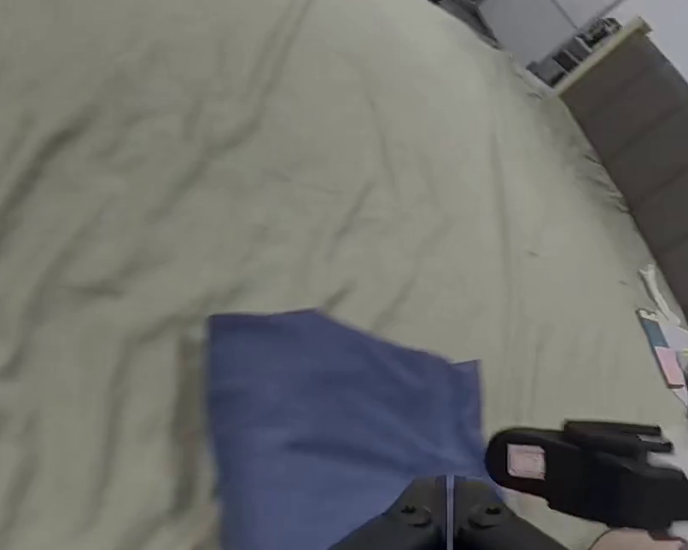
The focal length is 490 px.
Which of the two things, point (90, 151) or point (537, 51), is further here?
point (537, 51)

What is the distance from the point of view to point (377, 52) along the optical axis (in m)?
0.68

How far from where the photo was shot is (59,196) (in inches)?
10.73

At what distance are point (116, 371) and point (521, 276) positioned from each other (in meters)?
0.47

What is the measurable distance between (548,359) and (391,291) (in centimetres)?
22.6

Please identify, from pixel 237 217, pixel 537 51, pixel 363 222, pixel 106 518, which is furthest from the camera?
pixel 537 51

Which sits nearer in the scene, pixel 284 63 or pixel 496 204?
pixel 284 63

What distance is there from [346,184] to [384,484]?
27.4cm

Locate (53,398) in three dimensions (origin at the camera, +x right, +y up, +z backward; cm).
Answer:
(-14.9, -6.0, -21.7)

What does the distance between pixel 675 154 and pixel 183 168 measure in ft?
3.98

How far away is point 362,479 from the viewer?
27.5cm

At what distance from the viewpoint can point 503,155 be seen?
757mm

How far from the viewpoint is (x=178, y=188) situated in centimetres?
33.3

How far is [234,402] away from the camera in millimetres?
264

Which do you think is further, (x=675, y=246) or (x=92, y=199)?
(x=675, y=246)

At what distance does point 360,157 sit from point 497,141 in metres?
0.39

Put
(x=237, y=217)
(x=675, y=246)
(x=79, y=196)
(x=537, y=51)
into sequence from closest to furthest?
(x=79, y=196)
(x=237, y=217)
(x=675, y=246)
(x=537, y=51)

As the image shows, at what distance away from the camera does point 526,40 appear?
2.89 m

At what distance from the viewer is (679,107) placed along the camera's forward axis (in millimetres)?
1029

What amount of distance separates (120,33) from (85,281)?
24.8cm

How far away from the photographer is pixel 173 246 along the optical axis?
308mm

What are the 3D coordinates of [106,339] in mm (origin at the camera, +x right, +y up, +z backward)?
(-132, -35, -250)

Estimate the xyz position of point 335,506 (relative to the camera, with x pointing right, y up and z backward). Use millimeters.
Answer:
(-9, -130, -255)
